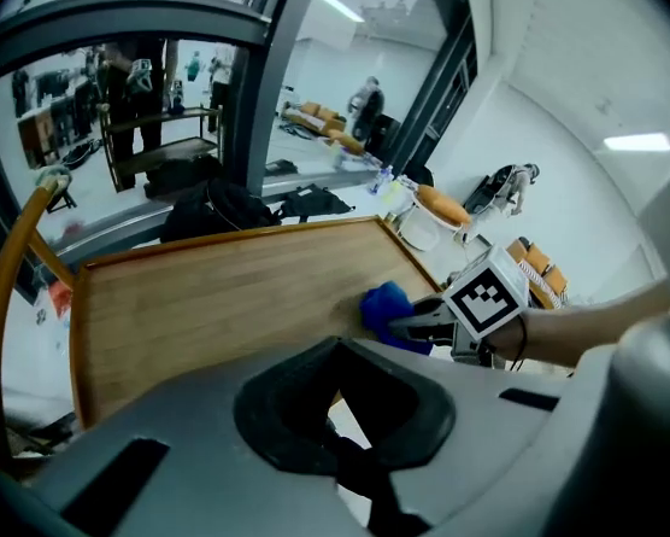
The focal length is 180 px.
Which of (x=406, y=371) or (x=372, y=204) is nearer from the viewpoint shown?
(x=406, y=371)

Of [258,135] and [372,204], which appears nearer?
[258,135]

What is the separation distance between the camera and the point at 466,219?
1476mm

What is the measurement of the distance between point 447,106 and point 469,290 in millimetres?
2616

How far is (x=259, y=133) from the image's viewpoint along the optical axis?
47.8 centimetres

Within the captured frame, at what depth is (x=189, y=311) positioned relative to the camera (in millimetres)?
204

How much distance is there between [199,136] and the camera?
95.5 cm

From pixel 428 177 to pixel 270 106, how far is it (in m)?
2.059

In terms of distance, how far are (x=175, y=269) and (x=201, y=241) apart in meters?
0.060

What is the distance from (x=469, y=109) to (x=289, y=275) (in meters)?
2.994

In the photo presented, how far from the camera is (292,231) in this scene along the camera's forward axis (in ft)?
1.134

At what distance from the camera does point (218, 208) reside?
51.7 centimetres

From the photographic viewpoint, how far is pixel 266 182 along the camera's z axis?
0.842 metres

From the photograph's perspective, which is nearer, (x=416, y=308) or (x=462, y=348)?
(x=462, y=348)

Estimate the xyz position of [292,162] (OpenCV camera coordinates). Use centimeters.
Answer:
(-28.6, -70.0, 107.0)

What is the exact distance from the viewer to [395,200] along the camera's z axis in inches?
57.58

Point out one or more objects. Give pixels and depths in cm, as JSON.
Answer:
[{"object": "cloth", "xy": [387, 308], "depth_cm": 27.8}]

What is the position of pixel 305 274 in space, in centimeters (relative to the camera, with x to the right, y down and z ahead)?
(-5.0, 1.1, 30.9)
